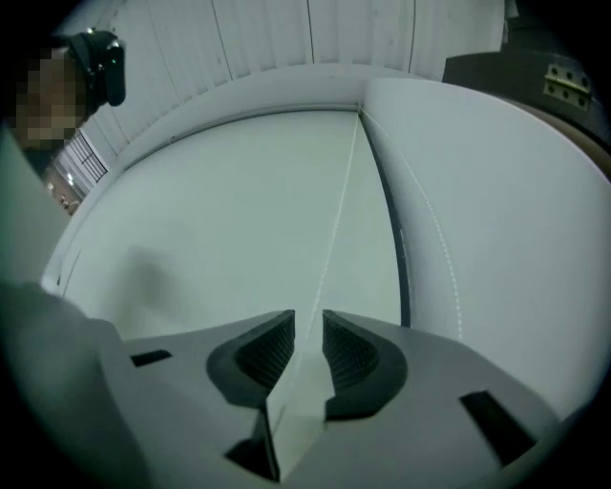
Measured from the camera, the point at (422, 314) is 6.2 in away.
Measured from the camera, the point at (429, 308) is 5.8 in away.
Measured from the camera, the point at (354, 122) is 22.5 in away.
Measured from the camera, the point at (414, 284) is 7.6 in away.
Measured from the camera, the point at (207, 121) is 33.0 in away.
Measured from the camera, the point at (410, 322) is 6.9 in away.
